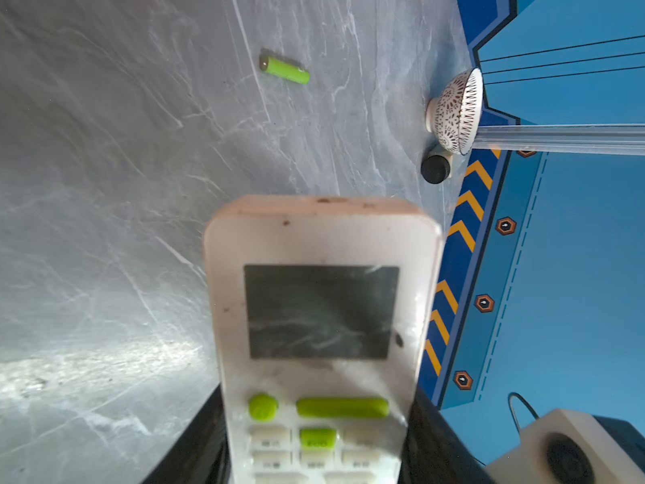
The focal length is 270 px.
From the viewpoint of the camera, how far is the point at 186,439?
6.1cm

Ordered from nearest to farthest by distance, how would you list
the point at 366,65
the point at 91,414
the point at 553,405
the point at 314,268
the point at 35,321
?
the point at 314,268
the point at 35,321
the point at 91,414
the point at 366,65
the point at 553,405

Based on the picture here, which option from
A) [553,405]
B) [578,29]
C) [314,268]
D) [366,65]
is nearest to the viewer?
[314,268]

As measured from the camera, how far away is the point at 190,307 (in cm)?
19.6

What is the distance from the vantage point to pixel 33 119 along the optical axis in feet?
0.385

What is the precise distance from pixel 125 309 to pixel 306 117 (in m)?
0.194

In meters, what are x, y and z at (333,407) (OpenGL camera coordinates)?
(0.003, -0.041, -0.072)

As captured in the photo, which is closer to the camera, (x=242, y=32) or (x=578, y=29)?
(x=242, y=32)

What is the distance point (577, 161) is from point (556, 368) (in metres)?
0.452

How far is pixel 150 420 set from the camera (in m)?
0.193

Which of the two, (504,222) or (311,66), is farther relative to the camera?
(504,222)

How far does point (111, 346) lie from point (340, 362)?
0.542 ft

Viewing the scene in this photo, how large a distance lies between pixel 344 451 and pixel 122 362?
0.161m

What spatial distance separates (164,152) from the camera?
0.526ft

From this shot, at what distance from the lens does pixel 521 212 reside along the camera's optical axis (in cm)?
70.3

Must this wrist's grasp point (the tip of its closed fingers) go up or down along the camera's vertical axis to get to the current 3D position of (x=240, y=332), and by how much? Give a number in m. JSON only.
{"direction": "up", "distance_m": 0.030}

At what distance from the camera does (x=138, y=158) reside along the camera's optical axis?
151mm

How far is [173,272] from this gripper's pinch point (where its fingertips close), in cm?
13.4

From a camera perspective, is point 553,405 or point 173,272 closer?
point 173,272

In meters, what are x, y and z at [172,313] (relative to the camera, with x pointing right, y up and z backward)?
(-0.105, -0.047, -0.187)

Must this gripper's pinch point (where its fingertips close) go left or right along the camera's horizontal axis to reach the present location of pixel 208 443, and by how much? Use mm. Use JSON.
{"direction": "left", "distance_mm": 23}

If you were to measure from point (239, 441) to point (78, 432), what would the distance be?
0.525 ft

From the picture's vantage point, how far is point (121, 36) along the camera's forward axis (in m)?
0.133

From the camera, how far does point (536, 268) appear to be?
66.9 centimetres

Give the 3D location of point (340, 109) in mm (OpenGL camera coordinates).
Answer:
(18, 126, -273)

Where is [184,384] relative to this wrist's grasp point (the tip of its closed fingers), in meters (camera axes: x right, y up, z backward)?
(-0.103, -0.052, -0.112)

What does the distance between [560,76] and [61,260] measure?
0.758m
